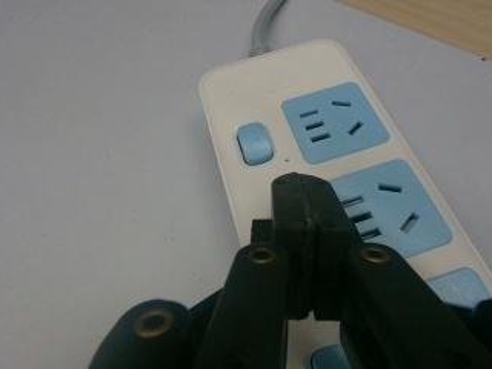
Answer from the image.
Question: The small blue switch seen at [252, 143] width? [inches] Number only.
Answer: 0.5

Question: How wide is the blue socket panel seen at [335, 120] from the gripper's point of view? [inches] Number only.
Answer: 1.3

